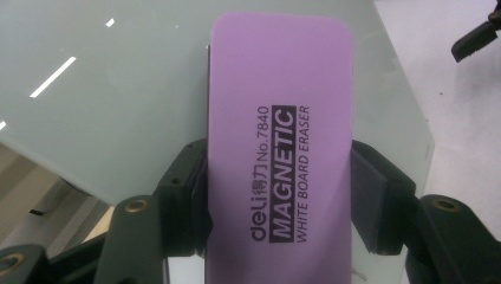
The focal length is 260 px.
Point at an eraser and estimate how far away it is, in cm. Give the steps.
Position in the image: (280, 89)
Endpoints: (208, 148), (349, 149)
Apparent size = √((349 − 208)² + (149 − 148)²) = 141 px
Physical size ≈ 4.7 cm
Depth = focal length × physical size ÷ apparent size = 260 × 4.7 ÷ 141 = 8.7 cm
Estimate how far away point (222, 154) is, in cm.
8.4
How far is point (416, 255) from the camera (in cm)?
6.4
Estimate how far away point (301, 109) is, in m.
0.085
